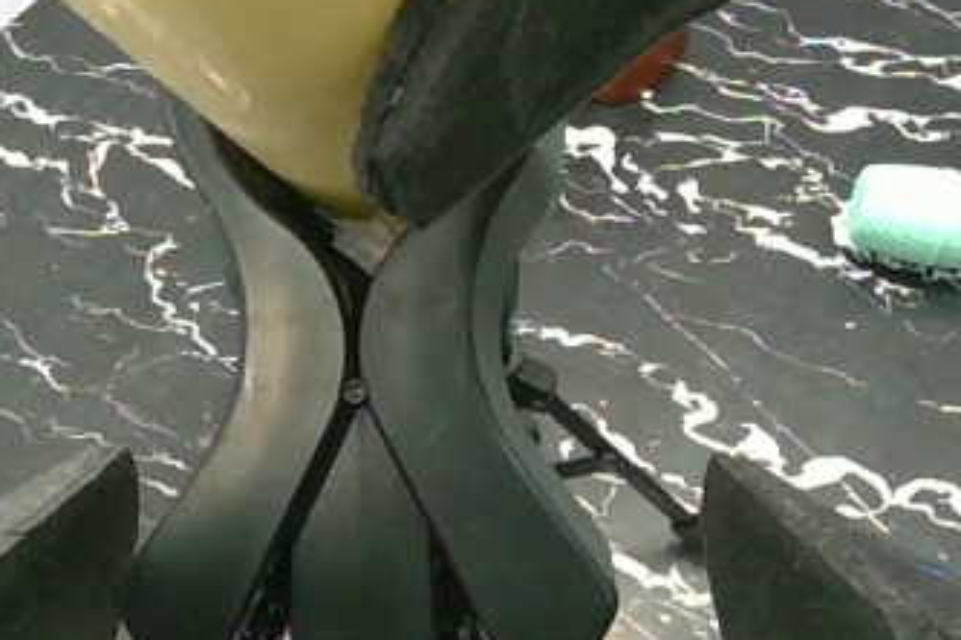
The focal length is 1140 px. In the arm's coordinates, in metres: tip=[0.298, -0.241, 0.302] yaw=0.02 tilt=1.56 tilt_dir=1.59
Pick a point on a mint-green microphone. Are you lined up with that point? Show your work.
Mint-green microphone: at (945, 217)
Where the gripper would land, going straight down: (417, 478)
Error right in the picture ~ 0.221 m
Error up in the picture ~ 0.281 m
Picture right, in the arm's axes = (cos(yaw), sin(yaw)) = (cos(0.02), sin(0.02)) = (1.000, 0.020)
Picture up, in the arm's axes = (-sin(yaw), cos(yaw)) = (-0.020, 1.000)
Move = error right * picture right + error up * picture up = 0.221 * (1.000, 0.020) + 0.281 * (-0.020, 1.000) = (0.215, 0.285) m
Goal = tip + move = (0.298, -0.241) + (0.215, 0.285) = (0.513, 0.044) m
Length of the move = sqrt(0.215**2 + 0.285**2) = 0.357 m
Lined up (within 0.02 m)? 0.357 >= 0.02, so no
